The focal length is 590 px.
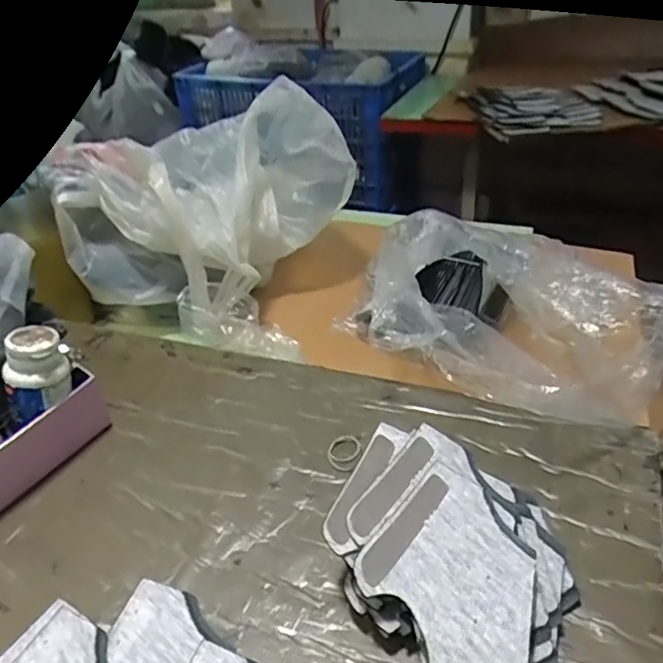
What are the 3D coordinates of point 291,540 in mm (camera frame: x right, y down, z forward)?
(-30, 156, 439)

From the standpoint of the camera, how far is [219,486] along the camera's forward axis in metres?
0.49

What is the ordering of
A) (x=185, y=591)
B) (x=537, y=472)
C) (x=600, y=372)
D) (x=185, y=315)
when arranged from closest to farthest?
(x=185, y=591) → (x=537, y=472) → (x=600, y=372) → (x=185, y=315)

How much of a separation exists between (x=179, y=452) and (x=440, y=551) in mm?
251

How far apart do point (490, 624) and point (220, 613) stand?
178 mm

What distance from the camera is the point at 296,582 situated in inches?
16.19

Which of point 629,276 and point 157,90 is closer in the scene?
point 629,276

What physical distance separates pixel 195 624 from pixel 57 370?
0.756 feet

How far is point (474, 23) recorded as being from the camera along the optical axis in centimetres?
158.1

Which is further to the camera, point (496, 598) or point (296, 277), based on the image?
point (296, 277)

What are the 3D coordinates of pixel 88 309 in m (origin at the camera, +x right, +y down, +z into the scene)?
(-0.310, -0.028, 0.753)

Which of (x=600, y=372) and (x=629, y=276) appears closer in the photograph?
(x=600, y=372)

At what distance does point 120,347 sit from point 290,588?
0.34 meters

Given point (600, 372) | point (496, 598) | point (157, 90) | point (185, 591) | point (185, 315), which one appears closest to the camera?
point (496, 598)

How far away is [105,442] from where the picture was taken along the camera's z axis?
530 millimetres

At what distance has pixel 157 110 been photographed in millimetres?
1681

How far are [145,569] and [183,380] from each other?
7.93 inches

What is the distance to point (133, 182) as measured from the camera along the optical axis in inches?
28.19

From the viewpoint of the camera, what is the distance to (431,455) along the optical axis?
0.43 m

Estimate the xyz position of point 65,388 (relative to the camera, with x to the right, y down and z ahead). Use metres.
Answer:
(-0.225, 0.048, 0.498)

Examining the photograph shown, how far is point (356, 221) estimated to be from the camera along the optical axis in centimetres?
93.3

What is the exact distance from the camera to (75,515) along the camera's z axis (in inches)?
18.47

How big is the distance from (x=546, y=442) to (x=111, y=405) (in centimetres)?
40.0
